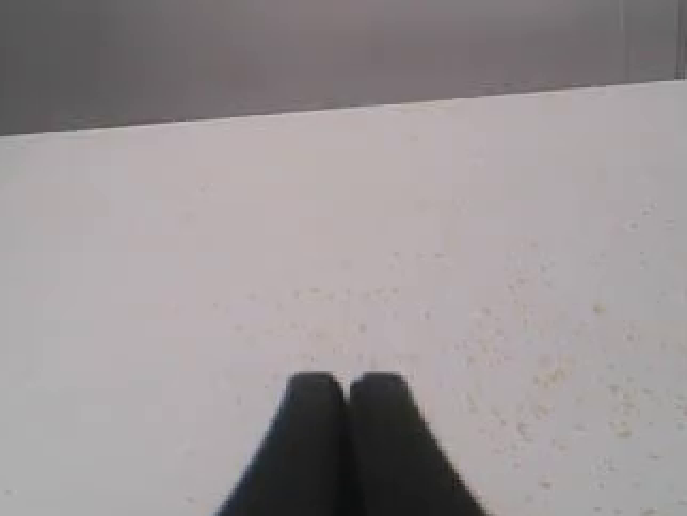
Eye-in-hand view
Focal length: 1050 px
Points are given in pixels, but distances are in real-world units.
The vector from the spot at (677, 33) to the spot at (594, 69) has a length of 9 centimetres.
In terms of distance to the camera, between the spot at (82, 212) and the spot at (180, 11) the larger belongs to the spot at (180, 11).
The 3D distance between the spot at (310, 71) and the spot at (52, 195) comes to 51 centimetres.
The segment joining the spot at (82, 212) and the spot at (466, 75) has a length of 60 centimetres.
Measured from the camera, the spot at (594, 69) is 113 centimetres away.
